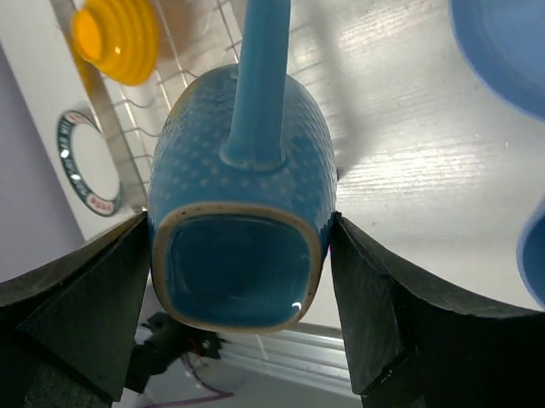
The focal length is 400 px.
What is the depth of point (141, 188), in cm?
56.4
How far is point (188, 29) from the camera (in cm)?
46.4
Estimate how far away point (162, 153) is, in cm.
13.2
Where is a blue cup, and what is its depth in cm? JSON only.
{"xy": [242, 198], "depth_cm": 10.9}
